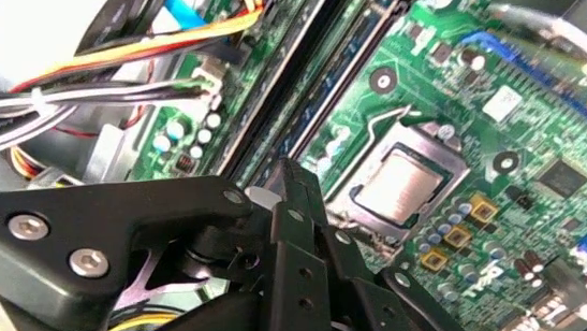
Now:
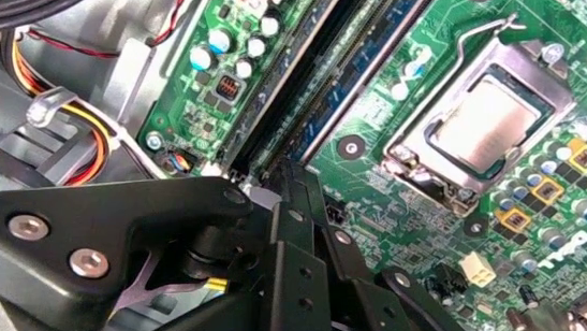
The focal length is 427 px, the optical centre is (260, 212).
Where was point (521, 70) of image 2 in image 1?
[421, 146]
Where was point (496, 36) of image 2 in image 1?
[398, 120]
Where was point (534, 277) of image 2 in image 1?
[460, 305]
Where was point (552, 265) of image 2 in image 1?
[474, 294]
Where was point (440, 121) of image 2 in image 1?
[361, 185]
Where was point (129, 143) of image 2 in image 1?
hidden
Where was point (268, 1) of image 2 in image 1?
[209, 105]
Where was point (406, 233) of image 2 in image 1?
hidden
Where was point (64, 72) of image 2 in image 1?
[54, 152]
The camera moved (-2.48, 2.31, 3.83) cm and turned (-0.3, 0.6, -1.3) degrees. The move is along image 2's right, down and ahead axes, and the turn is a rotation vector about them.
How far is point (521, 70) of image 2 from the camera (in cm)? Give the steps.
In image 1: (421, 146)
Lens distortion: small
Corrected for the turn = (421, 146) rotated by (0.3, -0.6, 1.3) degrees = (418, 148)
Parallax in x = 418 − 521 = -103 px
Pixels from centre = 418 − 260 = 158 px
Depth = (focal length × move right − pixels from centre × move ahead) ÷ parallax = (427 × (-2.48) − 158 × 3.83) ÷ (-103) = (-1058.96 − 605.14) ÷ (-103) = -1664.1 ÷ (-103) = 16.2 cm
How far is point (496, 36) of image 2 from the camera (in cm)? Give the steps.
In image 1: (398, 120)
Lens distortion: small
Corrected for the turn = (398, 120) rotated by (0.3, -0.6, 1.3) degrees = (395, 121)
Parallax in x = 395 − 496 = -101 px
Pixels from centre = 395 − 260 = 135 px
Depth = (focal length × move right − pixels from centre × move ahead) ÷ parallax = (427 × (-2.48) − 135 × 3.83) ÷ (-101) = (-1058.96 − 517.05) ÷ (-101) = -1576.01 ÷ (-101) = 15.6 cm
